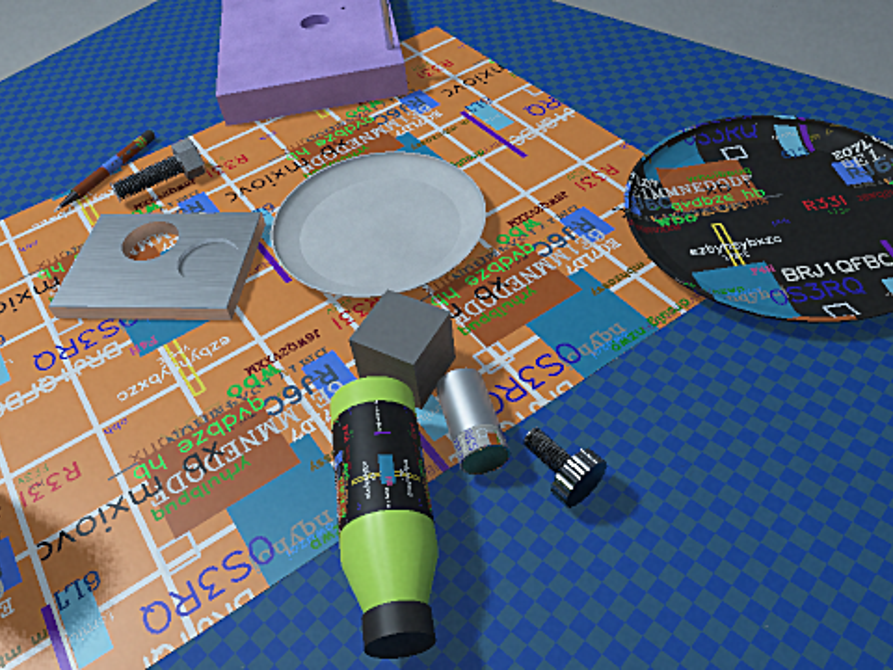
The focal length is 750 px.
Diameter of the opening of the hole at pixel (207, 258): 0.041 metres
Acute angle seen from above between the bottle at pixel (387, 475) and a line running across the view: 81 degrees
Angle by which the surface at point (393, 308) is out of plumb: 90 degrees
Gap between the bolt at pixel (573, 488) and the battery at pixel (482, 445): 0.008 metres
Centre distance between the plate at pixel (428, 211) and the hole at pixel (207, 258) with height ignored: 0.116 metres
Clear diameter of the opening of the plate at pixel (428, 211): 0.142 metres
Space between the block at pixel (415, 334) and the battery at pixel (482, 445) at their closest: 0.006 metres
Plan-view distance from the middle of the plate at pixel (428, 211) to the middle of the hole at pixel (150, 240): 0.158 metres
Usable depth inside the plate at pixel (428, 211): 0.010 metres
